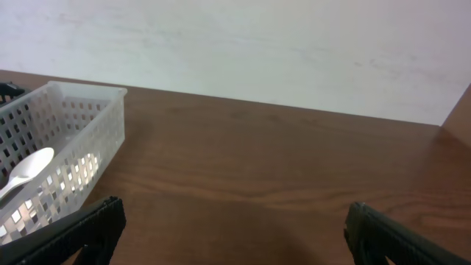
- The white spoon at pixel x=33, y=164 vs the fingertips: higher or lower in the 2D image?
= higher
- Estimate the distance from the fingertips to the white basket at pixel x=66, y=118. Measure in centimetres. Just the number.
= 41
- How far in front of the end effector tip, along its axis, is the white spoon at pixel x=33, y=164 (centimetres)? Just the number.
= 19
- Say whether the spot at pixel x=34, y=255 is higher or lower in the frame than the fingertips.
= lower
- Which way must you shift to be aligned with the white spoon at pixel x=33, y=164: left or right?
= left
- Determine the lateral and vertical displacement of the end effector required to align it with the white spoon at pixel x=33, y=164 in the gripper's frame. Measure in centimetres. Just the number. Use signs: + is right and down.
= -27, 10
